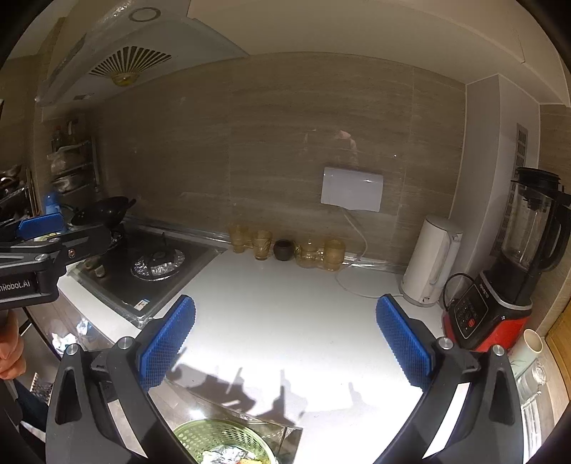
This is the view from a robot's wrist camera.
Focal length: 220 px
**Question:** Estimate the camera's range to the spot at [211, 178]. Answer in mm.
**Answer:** 789 millimeters

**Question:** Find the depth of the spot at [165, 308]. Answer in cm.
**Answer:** 51.3 centimeters

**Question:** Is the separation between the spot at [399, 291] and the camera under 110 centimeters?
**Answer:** yep

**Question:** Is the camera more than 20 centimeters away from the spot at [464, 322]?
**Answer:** yep

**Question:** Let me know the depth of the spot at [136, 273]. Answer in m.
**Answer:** 0.609 meters

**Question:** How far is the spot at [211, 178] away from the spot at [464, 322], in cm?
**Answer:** 93.9 centimeters

